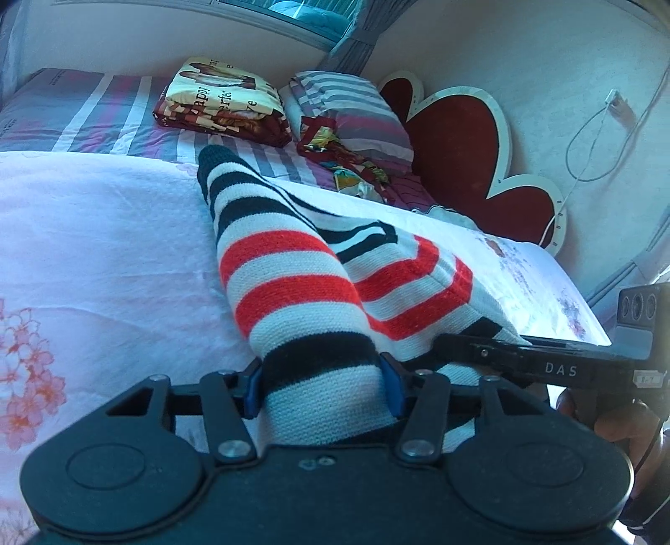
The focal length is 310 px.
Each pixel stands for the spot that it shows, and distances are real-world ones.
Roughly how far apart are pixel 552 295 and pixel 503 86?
1.17 m

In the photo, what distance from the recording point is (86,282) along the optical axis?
15.6cm

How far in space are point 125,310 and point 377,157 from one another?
4.139ft

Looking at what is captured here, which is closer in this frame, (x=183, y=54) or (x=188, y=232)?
(x=188, y=232)

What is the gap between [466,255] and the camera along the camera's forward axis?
20.17 inches

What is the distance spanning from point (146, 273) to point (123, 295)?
2.5 centimetres

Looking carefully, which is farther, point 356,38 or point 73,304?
point 356,38

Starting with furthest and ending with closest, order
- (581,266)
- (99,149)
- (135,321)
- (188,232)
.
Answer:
(581,266) → (99,149) → (188,232) → (135,321)

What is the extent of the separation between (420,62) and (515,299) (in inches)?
68.86

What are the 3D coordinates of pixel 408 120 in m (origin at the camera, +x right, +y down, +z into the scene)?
(0.443, -0.930, 1.542)

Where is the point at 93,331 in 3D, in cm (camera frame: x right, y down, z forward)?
(-13.8, 2.7, 14.2)

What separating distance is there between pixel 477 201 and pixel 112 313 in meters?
1.42

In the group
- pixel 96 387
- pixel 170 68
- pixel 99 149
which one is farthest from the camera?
pixel 170 68

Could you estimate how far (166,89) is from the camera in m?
0.85

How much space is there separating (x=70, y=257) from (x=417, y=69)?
6.684 ft

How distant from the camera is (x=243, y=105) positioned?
2.953 ft

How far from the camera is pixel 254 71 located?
51.82 inches

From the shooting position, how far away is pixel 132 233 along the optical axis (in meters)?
0.20

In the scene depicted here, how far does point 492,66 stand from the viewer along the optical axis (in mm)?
1162

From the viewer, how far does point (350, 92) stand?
1232mm

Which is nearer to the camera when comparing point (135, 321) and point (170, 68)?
point (135, 321)

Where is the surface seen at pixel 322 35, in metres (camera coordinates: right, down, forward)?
(-0.043, -1.417, 1.349)

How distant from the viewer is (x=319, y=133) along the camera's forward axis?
113.8 cm
